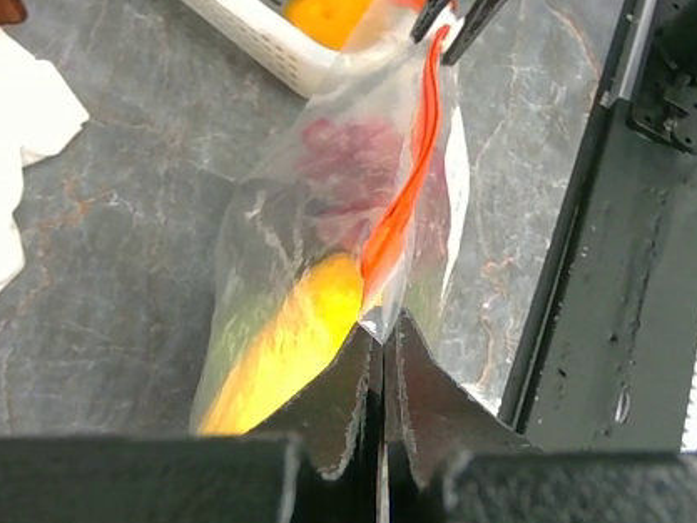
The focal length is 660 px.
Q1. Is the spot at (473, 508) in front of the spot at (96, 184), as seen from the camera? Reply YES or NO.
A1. YES

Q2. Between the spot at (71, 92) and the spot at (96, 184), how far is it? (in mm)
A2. 65 millimetres

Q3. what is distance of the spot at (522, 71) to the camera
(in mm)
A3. 526 millimetres

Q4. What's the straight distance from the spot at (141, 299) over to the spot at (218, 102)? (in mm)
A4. 148 millimetres

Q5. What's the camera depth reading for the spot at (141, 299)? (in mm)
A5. 406 millimetres

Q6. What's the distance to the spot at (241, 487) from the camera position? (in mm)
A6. 33 millimetres

